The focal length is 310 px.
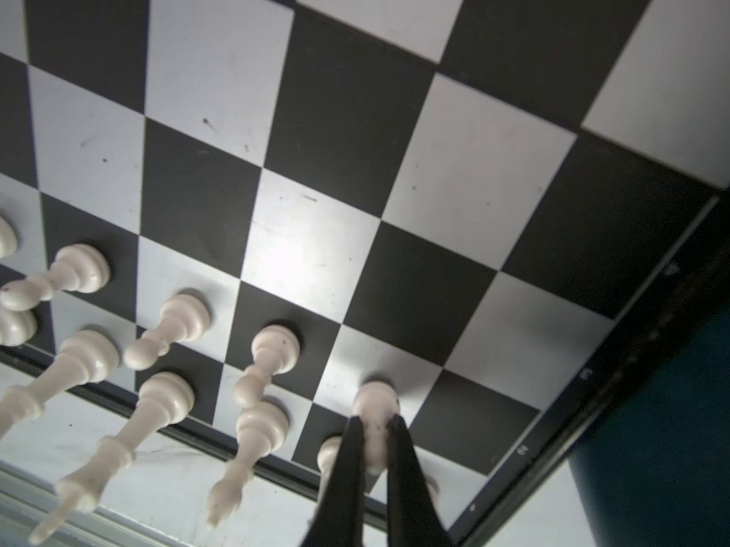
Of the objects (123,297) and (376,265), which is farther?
(123,297)

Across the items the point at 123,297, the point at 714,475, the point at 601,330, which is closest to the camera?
the point at 714,475

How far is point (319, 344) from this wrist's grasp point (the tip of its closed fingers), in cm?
3.0

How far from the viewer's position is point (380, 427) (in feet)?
0.302

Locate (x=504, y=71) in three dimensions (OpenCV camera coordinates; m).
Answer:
(0.032, -0.043, 0.067)

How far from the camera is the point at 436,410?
4.24 inches

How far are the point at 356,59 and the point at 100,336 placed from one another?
0.432ft

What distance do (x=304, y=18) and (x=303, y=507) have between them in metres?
0.212

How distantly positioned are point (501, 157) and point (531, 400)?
0.240 feet

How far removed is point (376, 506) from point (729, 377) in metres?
0.125

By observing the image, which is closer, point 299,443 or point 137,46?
point 137,46

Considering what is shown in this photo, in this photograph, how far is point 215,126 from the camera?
0.273 ft

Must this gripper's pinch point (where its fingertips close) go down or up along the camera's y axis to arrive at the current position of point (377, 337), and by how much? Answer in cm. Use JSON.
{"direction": "up", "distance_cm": 2.7}

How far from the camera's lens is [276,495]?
0.593 ft

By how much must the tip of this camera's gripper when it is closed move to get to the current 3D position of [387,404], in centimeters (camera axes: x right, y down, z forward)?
(0.6, -0.8, 0.1)

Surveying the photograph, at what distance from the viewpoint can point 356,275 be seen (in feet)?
0.305

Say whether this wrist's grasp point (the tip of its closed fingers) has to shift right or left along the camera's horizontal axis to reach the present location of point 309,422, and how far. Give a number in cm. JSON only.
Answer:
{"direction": "left", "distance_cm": 2.3}

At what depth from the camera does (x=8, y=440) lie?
0.209m

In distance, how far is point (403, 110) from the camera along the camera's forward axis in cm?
7.3

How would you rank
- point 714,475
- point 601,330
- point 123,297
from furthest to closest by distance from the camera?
1. point 123,297
2. point 601,330
3. point 714,475

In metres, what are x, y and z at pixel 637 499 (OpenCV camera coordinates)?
(0.069, 0.053, 0.078)

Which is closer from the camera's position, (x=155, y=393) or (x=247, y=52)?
(x=247, y=52)

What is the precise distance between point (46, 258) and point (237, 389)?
9.0 centimetres

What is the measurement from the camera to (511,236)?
8.0cm

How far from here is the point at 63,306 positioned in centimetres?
12.1

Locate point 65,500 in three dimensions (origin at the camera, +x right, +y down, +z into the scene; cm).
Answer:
(-8.4, 6.0, 9.1)

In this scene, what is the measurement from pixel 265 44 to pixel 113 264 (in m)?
0.087
